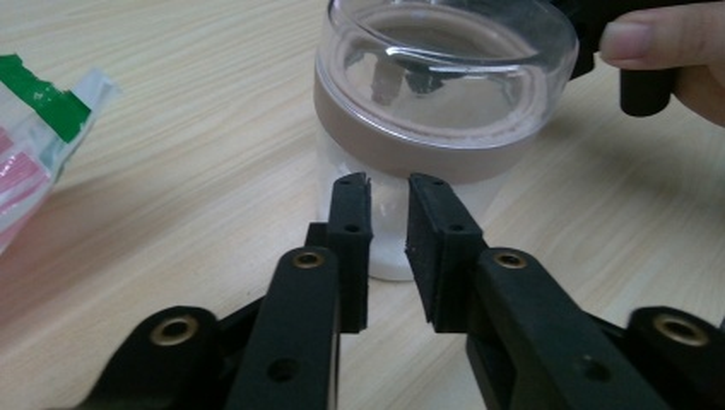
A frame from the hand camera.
Which has more distance from the camera: the tan collar at x=402, y=142 or point x=55, y=330?
Farther: point x=55, y=330

Checking: how far is point x=606, y=270 from my camera right now?
Approximately 19.1 cm.

Please tell me whether point x=424, y=272 or point x=98, y=53 is farther from the camera.
Point x=98, y=53 is further.

What is the depth value of point x=365, y=120?
Roughly 11.1 cm.

